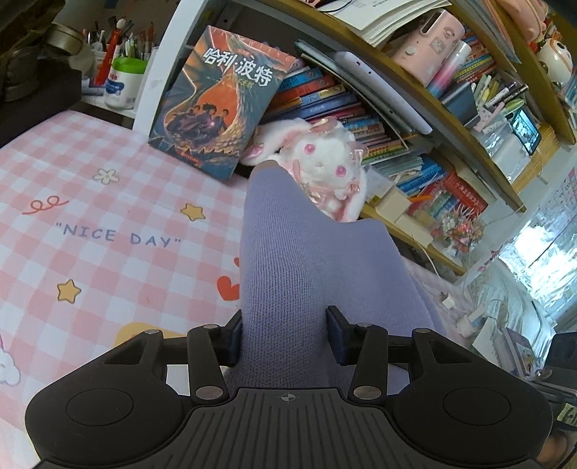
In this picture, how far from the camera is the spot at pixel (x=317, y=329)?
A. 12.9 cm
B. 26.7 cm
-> A
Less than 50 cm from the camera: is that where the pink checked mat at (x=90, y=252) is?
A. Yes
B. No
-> A
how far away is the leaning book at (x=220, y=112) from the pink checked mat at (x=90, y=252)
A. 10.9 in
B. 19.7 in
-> A
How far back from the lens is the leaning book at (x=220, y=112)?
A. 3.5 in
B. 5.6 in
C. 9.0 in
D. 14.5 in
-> D
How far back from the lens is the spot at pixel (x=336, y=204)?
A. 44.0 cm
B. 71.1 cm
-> A
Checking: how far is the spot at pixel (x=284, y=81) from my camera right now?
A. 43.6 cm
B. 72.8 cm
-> A
